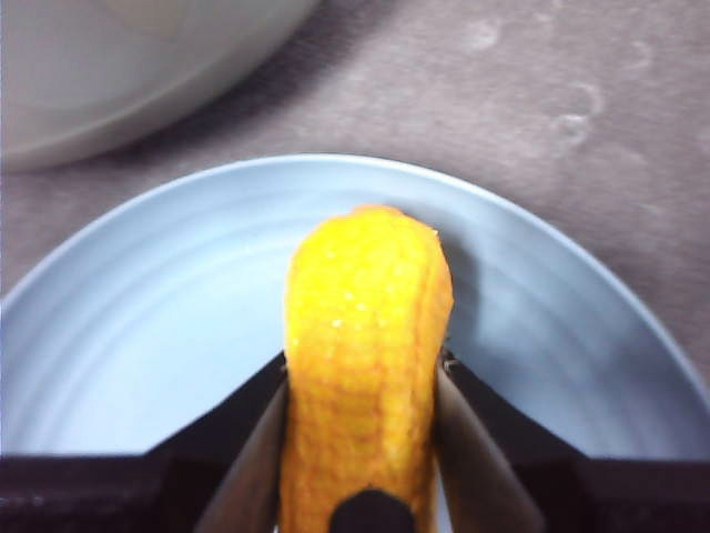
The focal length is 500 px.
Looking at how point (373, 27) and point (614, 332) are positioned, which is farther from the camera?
point (373, 27)

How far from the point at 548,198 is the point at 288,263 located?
0.081m

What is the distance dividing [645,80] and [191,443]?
165mm

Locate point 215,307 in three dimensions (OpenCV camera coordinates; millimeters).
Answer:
(-44, 12, 149)

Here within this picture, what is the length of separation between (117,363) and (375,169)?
3.68 inches

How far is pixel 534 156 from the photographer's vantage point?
0.156m

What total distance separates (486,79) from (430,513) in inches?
5.16

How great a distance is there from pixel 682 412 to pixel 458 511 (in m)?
0.058

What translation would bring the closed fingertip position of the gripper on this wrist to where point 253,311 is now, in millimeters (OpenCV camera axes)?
(-32, -12, 14)

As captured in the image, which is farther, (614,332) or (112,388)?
(112,388)

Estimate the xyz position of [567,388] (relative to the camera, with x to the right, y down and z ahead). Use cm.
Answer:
(5.3, 3.2, 13.1)

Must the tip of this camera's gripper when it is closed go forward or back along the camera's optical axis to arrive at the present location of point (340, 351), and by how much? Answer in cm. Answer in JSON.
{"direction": "back", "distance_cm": 3.2}

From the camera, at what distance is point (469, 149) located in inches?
6.28

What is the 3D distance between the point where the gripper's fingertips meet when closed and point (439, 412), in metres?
0.027

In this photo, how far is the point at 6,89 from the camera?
150mm

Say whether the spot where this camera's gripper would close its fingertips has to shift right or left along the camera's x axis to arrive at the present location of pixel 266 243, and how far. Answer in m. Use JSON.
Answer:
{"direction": "left", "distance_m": 0.029}

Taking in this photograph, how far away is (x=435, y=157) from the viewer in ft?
0.526

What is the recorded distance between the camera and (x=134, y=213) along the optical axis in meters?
0.140

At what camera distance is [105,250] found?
5.57 inches

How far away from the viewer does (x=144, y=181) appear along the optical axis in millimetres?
170

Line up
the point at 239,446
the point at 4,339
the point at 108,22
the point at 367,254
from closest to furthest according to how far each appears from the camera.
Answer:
the point at 239,446
the point at 367,254
the point at 4,339
the point at 108,22

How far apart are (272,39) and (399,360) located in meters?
0.104

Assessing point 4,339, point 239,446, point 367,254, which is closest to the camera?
point 239,446

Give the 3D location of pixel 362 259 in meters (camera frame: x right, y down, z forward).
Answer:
(0.000, -0.001, 0.109)

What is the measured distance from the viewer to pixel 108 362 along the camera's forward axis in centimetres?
14.6

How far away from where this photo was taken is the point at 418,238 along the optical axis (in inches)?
4.51
